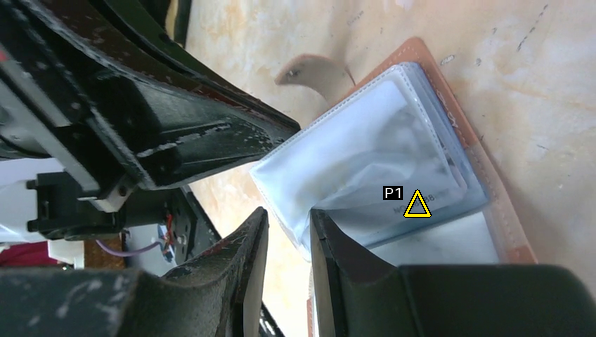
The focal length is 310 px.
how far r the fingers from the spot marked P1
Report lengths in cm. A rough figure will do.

6 cm

